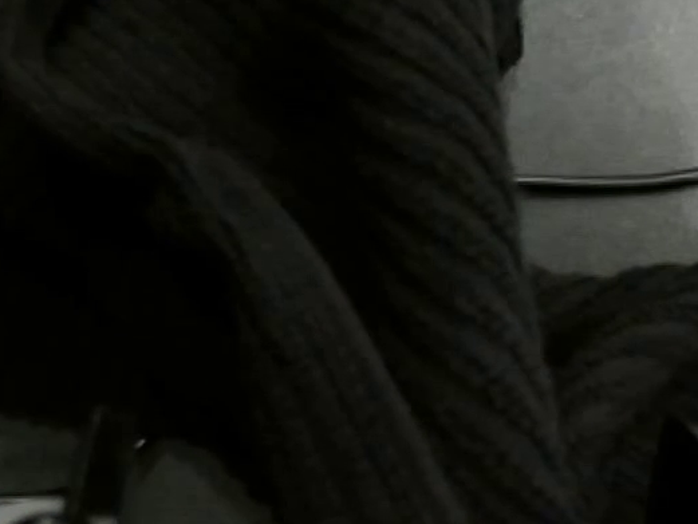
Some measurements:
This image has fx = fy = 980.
How far off is the spot at pixel [366, 353] from whoever took this picture?
Around 13.9 centimetres.
More than 7 centimetres between the camera and the spot at pixel [286, 290]?
Yes.
please estimate depth for the cloth at [326, 228]
Around 16.4 centimetres.
The spot at pixel [485, 260] vs the spot at pixel [584, 145], which is nearer the lens?
The spot at pixel [485, 260].
Report the point-to-point distance between the cloth at [326, 228] and the spot at pixel [286, 290].
Around 2.3 centimetres.
What depth does the camera see the spot at pixel [244, 294] at?
Around 14.6 centimetres.
distance from camera to the spot at pixel [370, 154]?
Around 15.7 centimetres.
How far does the camera sit from the spot at pixel [379, 69]?
Around 16.0 centimetres.
